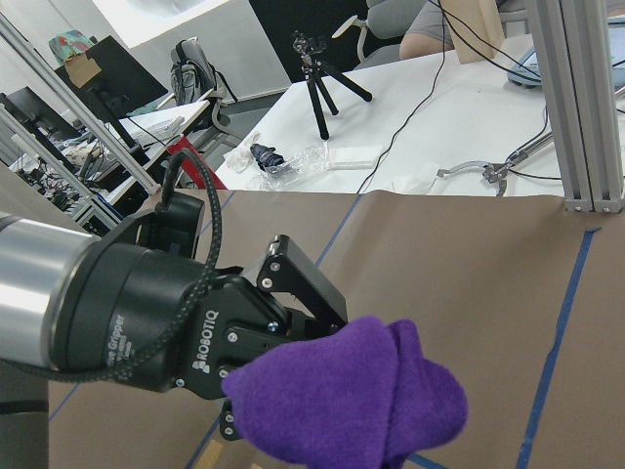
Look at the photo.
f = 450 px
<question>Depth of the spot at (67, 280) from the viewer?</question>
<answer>22.9 centimeters</answer>
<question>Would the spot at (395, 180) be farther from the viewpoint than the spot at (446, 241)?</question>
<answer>Yep</answer>
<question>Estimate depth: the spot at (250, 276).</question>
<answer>25.7 centimeters</answer>
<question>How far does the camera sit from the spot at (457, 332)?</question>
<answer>56.8 centimeters</answer>
